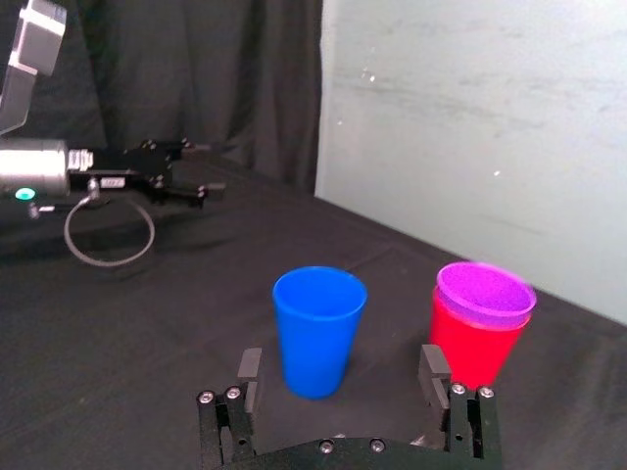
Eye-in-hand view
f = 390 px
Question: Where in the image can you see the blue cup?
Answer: column 319, row 328

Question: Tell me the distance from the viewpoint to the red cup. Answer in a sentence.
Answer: The range from the camera to the red cup is 25.5 centimetres.

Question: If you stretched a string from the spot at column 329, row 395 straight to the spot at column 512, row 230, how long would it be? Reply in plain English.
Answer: Straight-line distance, the spot at column 329, row 395 to the spot at column 512, row 230: 58.6 centimetres.

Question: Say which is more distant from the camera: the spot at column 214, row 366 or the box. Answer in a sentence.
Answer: I can't spot any box.

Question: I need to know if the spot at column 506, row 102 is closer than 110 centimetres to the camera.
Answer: yes

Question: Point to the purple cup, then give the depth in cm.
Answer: column 485, row 293, 29.7 centimetres

